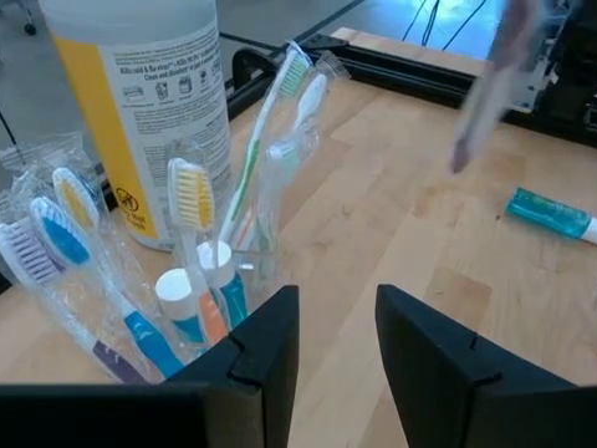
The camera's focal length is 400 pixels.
For the point at (x=179, y=47) versus the point at (x=519, y=367), the deeper object is the point at (x=179, y=47).
The additional distance from the camera to the point at (x=23, y=44), beyond the point at (x=163, y=116), is 241.9 centimeters.
Relative to the camera, the point at (x=166, y=153) sits at a depth of 28.7 centimeters.
